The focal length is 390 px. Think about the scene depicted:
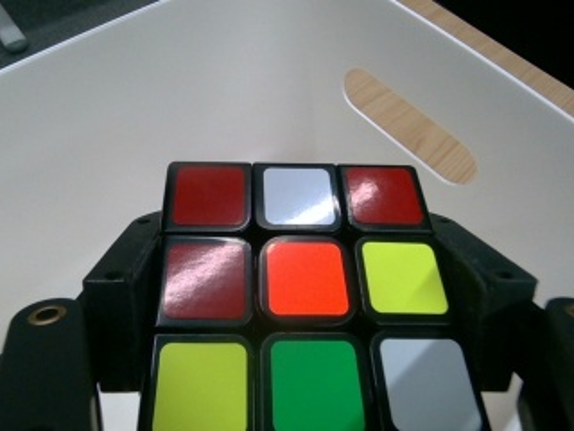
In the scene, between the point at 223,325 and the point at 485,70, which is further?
the point at 485,70

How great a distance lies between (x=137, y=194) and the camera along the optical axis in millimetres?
224

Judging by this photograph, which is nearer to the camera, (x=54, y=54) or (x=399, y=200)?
(x=399, y=200)

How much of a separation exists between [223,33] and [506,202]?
15.4 centimetres

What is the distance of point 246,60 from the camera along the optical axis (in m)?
0.212

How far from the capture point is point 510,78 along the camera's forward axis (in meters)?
0.156

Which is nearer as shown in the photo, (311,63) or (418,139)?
(311,63)

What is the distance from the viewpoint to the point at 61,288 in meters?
0.221

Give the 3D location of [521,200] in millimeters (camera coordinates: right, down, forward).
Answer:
(100, -7, 177)

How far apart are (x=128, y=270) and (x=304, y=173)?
0.048 metres

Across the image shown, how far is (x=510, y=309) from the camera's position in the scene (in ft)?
0.238

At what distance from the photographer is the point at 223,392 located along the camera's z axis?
2.62 inches

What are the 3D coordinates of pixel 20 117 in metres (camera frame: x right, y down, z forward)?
(-0.106, -0.039, 0.145)

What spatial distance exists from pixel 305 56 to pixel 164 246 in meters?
0.172

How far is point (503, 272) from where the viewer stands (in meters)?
0.074

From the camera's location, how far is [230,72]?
21.1 cm
